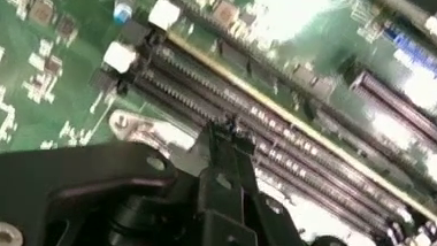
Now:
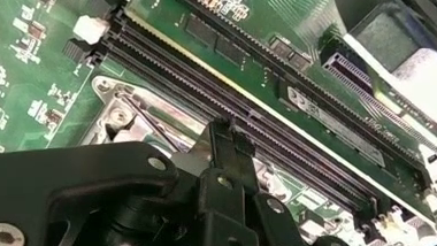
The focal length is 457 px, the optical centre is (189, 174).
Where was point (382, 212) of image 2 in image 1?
[407, 235]
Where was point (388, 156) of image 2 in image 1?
[411, 178]
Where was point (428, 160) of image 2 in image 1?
out of view
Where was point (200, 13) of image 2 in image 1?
[228, 41]
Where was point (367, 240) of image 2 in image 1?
out of view
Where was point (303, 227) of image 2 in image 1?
out of view
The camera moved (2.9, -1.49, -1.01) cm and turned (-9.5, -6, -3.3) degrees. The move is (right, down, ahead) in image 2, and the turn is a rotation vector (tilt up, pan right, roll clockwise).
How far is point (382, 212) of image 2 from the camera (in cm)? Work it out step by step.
In image 1: (407, 235)
Lens distortion: small
With the camera's turn undone = (407, 235) rotated by (9.5, 6, 3.3) degrees = (464, 175)
Disparity in x = 464 - 382 = 82 px
Pixels from centre = 464 - 189 = 275 px
Depth = (focal length · move right - pixels from centre · move ahead) / disparity = (457 · 2.9 - 275 · (-1.01)) / 82 = (1325.3 - (-277.75)) / 82 = 1603.05 / 82 = 19.5 cm
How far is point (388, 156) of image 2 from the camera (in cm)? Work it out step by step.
In image 1: (411, 178)
Lens distortion: small
With the camera's turn undone = (411, 178) rotated by (9.5, 6, 3.3) degrees = (478, 115)
Disparity in x = 478 - 388 = 90 px
Pixels from centre = 478 - 189 = 289 px
Depth = (focal length · move right - pixels from centre · move ahead) / disparity = (457 · 2.9 - 289 · (-1.01)) / 90 = (1325.3 - (-291.89)) / 90 = 1617.19 / 90 = 18.0 cm
